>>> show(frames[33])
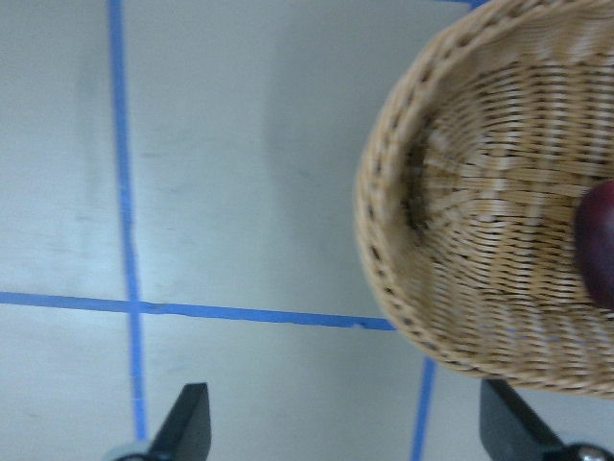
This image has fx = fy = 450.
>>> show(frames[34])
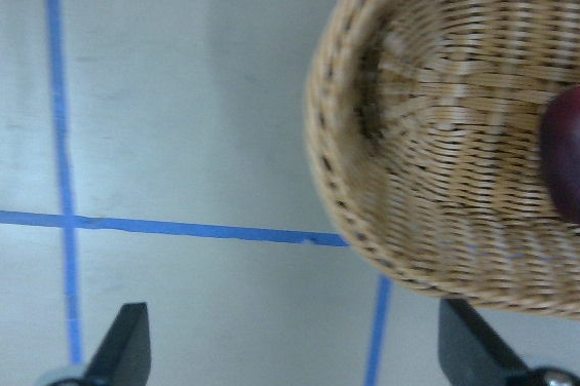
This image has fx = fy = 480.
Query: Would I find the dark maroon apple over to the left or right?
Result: right
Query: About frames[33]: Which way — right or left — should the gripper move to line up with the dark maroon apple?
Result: right
